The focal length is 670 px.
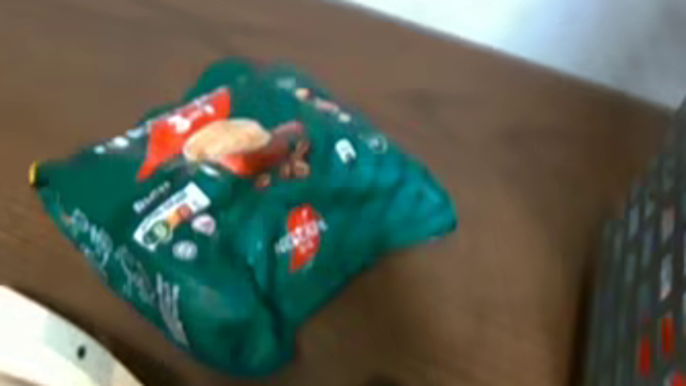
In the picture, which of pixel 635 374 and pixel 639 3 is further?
pixel 639 3

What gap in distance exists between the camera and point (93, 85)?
0.536 metres

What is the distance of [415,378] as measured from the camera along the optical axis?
0.430m

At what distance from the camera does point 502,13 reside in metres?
0.629

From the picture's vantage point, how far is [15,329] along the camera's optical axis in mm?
377

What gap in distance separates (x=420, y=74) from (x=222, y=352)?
343mm

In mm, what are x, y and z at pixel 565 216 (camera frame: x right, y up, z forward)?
(176, -20, 542)

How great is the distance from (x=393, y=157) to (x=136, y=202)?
0.160 meters

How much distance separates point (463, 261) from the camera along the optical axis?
1.627 feet

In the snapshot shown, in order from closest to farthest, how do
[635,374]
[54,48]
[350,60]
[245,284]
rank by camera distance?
1. [635,374]
2. [245,284]
3. [54,48]
4. [350,60]

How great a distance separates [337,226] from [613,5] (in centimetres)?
34.0

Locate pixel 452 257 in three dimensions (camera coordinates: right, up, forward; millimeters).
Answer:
(80, -48, 495)

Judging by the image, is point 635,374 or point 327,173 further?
point 327,173

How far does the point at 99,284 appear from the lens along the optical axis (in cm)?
42.8

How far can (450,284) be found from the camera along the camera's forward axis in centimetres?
48.0

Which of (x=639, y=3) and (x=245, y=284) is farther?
(x=639, y=3)

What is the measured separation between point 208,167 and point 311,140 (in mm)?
66

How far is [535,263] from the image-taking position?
0.507 metres

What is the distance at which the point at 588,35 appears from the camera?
2.046 feet

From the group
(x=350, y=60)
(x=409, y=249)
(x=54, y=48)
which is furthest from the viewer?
(x=350, y=60)

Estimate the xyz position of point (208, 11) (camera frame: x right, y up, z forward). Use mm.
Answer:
(-123, 163, 616)

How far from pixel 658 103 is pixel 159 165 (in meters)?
0.481

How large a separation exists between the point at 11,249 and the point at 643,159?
51.5 cm
